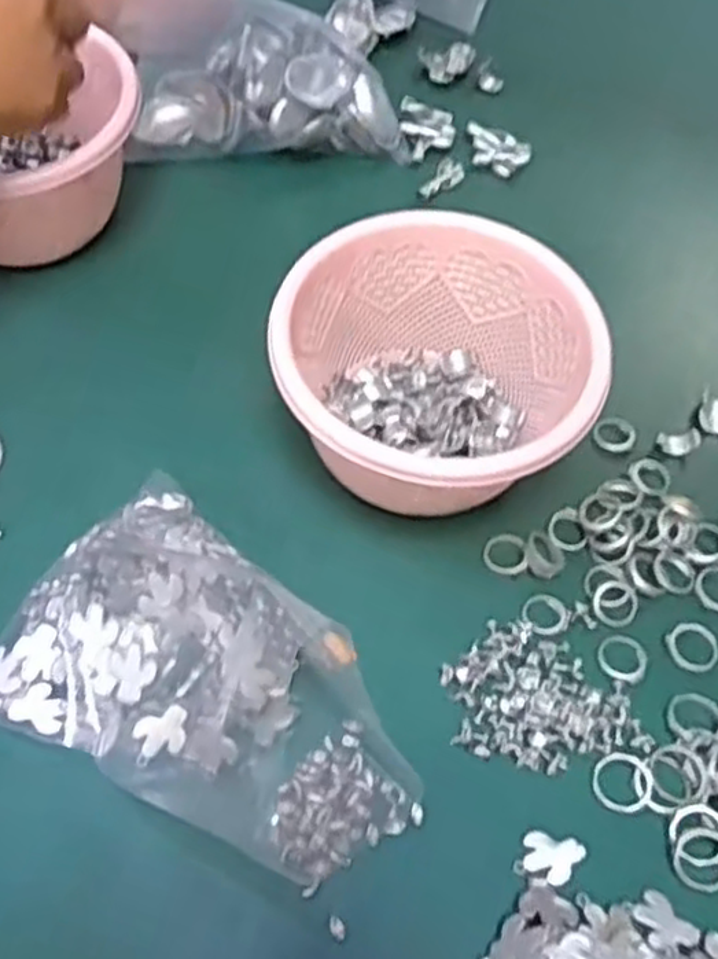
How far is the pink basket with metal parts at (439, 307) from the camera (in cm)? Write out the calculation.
Edge pixels: (268, 362), (613, 362)
Real size ≈ 17.2 cm
Size in the image = 613 − 268 = 345 px
Focal length ≈ 900 px
Distance = focal length × real size ÷ size in the image = 900 × 17.2 ÷ 345 = 44.9 cm
